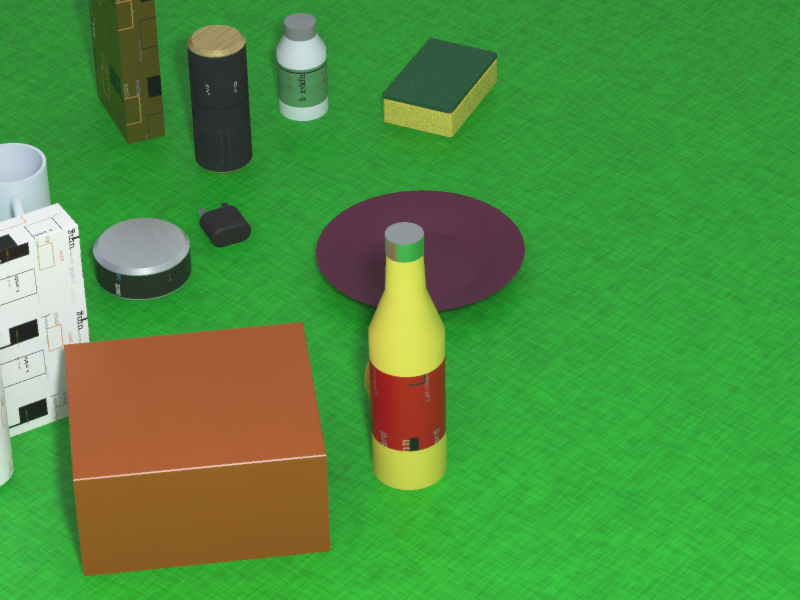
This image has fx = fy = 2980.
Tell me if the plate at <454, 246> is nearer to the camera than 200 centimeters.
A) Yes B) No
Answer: B) No
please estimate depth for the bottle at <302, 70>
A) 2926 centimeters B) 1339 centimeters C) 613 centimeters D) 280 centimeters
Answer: D) 280 centimeters
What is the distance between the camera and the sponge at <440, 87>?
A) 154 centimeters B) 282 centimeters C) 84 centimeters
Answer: B) 282 centimeters
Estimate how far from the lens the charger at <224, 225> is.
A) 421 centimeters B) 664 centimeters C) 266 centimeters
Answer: C) 266 centimeters
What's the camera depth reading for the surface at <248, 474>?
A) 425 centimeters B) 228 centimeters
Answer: B) 228 centimeters
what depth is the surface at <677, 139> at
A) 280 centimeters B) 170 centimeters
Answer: A) 280 centimeters
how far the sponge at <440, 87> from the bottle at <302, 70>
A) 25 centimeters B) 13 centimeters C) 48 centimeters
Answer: B) 13 centimeters
